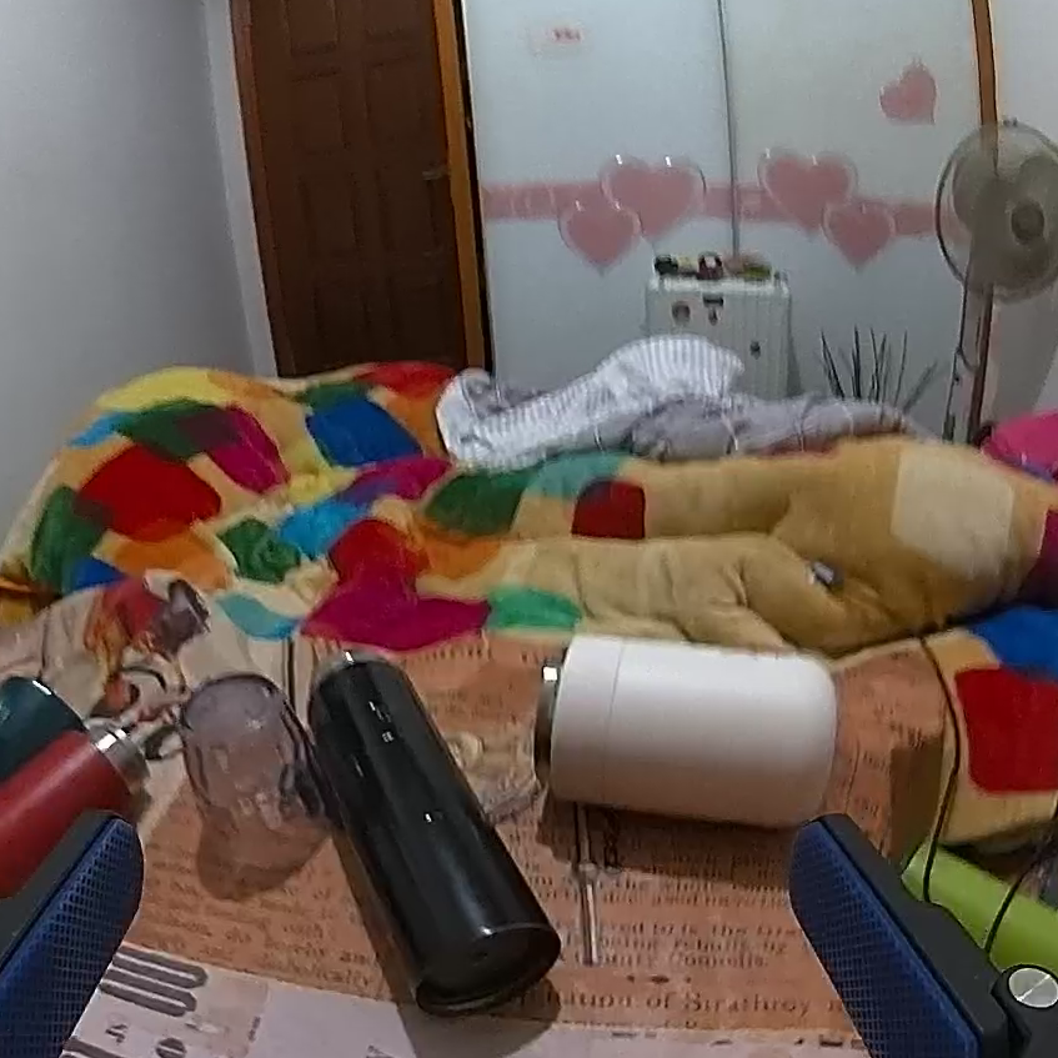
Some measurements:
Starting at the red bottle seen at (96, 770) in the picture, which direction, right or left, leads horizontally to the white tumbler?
right
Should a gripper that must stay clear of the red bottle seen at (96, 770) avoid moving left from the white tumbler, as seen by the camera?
yes
